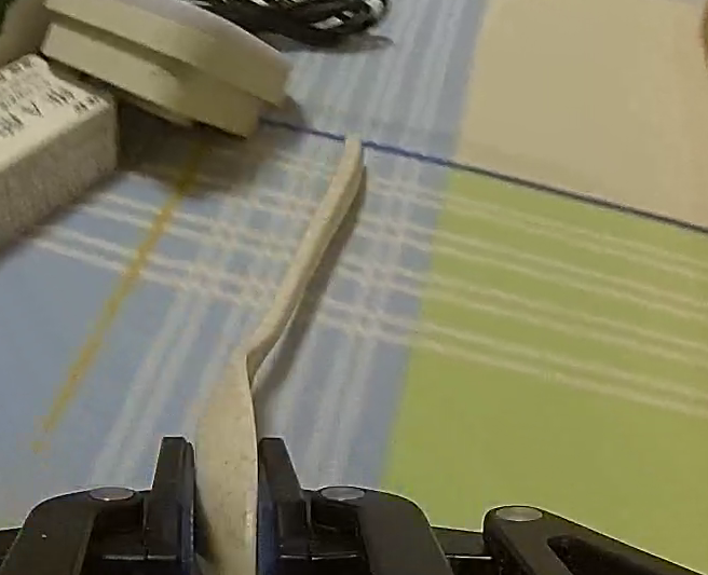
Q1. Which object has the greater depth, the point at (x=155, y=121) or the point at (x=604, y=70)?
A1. point at (x=604, y=70)

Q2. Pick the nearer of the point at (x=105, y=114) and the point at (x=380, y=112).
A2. point at (x=105, y=114)

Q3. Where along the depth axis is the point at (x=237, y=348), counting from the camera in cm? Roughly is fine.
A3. 18

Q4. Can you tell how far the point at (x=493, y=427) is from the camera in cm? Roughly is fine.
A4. 19

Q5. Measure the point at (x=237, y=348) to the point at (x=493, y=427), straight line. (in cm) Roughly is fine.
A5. 6

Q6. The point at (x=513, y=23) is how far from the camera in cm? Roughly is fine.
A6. 32

